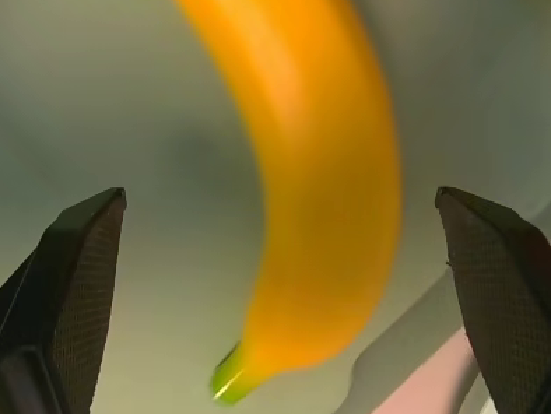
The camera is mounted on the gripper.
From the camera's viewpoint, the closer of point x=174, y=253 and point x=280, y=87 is point x=280, y=87.
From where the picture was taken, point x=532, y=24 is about 0.170 m away.
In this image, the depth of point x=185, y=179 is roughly 0.167 m.
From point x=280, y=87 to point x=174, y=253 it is 0.064 m.
